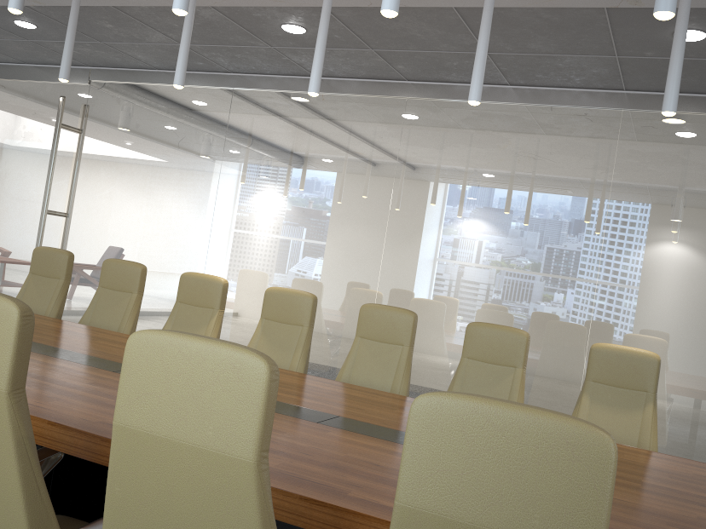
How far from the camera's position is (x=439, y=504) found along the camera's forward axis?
160 cm

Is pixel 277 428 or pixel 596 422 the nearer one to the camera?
pixel 277 428

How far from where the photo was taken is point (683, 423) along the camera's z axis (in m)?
6.18

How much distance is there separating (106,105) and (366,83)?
3.29 metres

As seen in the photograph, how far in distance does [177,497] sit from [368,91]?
604 cm

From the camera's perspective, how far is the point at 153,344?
1919mm

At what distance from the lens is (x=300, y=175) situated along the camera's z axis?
7.73 m

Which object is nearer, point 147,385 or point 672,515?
point 147,385

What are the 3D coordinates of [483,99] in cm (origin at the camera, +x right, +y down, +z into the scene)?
(121, -154, 699)

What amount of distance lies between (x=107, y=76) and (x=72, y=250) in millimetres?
2079

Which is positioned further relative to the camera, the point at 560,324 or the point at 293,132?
the point at 293,132

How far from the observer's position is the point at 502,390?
16.3 feet

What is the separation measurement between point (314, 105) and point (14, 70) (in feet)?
13.9

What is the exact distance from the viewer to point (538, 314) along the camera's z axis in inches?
264

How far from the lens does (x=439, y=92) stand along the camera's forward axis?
7164 mm

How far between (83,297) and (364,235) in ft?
11.6

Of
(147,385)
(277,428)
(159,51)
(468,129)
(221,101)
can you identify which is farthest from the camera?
(221,101)

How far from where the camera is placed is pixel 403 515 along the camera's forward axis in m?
1.63

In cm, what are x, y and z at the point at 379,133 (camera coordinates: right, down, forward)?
(26, -129, 741)

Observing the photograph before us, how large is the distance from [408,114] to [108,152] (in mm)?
3667

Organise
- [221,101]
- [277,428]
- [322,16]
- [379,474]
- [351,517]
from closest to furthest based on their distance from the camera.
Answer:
[351,517] → [379,474] → [277,428] → [322,16] → [221,101]

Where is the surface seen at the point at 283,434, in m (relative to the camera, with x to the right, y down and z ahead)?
(-0.29, 0.72, 3.19)

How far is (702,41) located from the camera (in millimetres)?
5062
